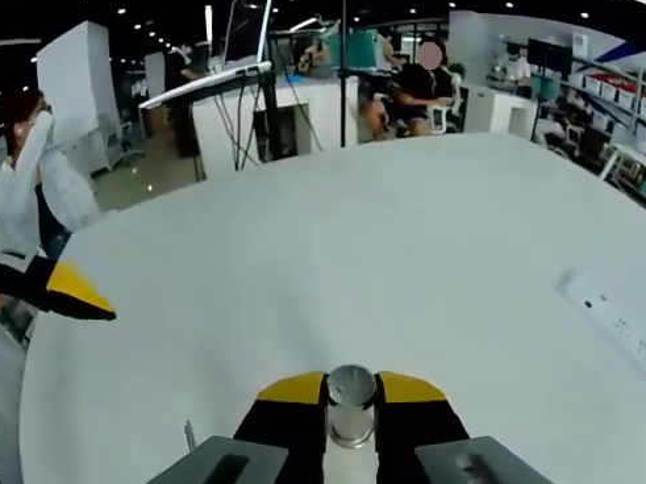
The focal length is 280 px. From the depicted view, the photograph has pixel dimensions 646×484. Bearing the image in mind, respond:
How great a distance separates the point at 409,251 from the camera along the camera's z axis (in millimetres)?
265

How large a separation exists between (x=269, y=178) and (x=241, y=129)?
1.511m

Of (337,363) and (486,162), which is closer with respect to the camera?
(337,363)

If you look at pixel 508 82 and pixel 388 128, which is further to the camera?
pixel 508 82

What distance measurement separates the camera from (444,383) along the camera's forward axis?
155 mm

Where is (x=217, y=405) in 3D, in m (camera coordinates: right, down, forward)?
(-0.070, 0.106, 0.151)

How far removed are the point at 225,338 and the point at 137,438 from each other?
0.108m

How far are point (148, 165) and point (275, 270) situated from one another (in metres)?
3.637

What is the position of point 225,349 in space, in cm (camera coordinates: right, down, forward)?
(-7.3, 7.9, 18.7)

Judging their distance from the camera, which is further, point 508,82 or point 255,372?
point 508,82

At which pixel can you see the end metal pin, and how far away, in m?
[353, 422], 0.103 m

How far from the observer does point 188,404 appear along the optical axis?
15.0 centimetres

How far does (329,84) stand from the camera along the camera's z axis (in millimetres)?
1706

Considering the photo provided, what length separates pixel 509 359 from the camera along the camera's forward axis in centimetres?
15.9

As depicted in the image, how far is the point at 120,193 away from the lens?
7.701 ft

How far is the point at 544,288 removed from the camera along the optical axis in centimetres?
20.8

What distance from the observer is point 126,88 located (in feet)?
9.573

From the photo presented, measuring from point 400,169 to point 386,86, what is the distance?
2.001 m
